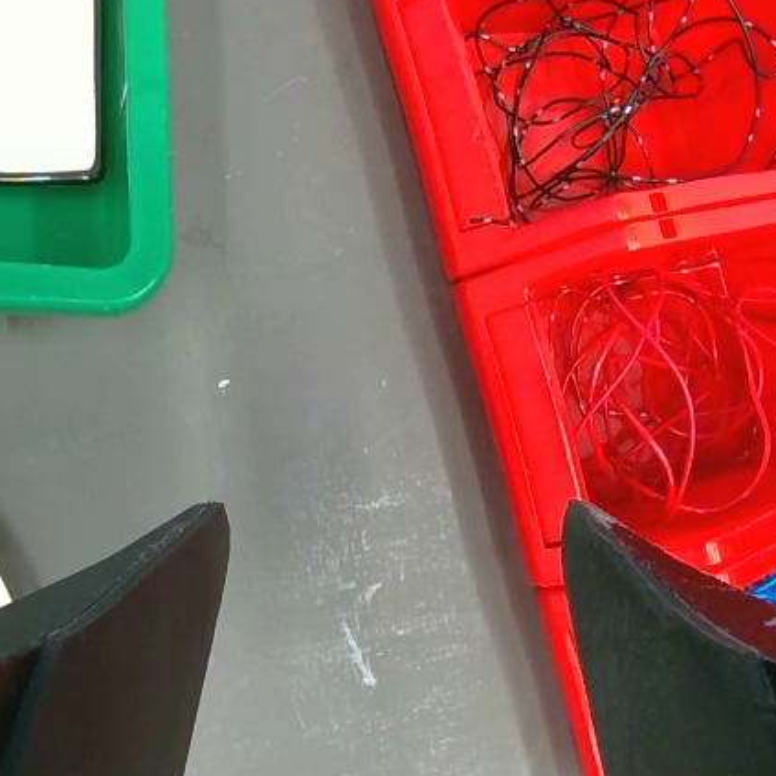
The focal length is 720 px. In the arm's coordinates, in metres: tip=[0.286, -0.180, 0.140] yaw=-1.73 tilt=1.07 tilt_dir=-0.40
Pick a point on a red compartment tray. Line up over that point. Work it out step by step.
Red compartment tray: at (426, 22)
Going straight down, the gripper lands at: (256, 527)
Gap right in the image ≈ 0.046 m
Gap up in the image ≈ 0.182 m
Image right, in the arm's axes = (cos(yaw), sin(yaw)) = (cos(-1.73), sin(-1.73)) = (-0.159, -0.987)
Image up, in the arm's axes = (-sin(yaw), cos(yaw)) = (0.987, -0.159)
Move = gap right × image right + gap up × image up = 0.046 × (-0.159, -0.987) + 0.182 × (0.987, -0.159) = (0.172, -0.074) m
Goal = tip + move = (0.286, -0.180) + (0.172, -0.074) = (0.458, -0.254) m
Length of the move = √(0.172² + (-0.074)²) = 0.187 m
Lined up before moving (within 0.02 m)? 0.187 ≥ 0.02, so no
